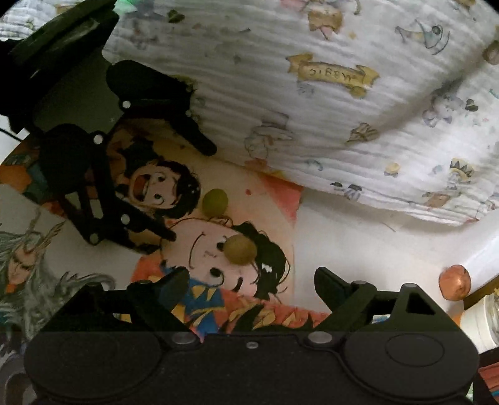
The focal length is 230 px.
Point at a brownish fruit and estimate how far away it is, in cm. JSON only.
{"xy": [241, 249], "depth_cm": 22.0}
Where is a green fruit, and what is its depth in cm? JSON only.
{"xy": [214, 201], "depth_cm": 24.0}
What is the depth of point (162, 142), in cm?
25.6
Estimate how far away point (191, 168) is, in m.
0.252
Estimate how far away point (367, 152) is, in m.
0.206
